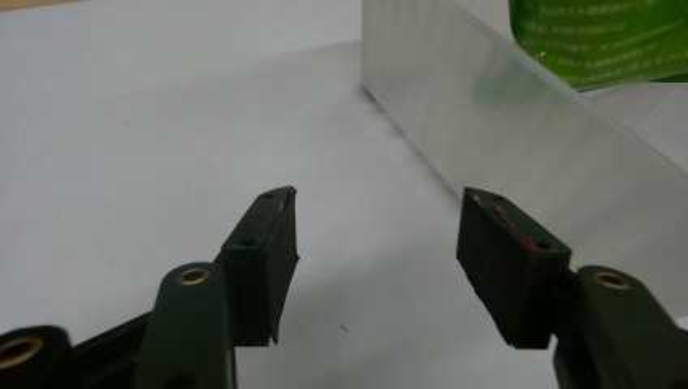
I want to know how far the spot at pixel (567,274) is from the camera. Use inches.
~2.8 inches
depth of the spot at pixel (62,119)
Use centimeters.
~22.1 centimeters
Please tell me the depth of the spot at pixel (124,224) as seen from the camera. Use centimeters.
~18.1 centimeters
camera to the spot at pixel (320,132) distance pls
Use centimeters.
~23.1 centimeters
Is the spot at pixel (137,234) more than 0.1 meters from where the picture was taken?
Yes
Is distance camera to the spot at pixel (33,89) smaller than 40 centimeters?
Yes
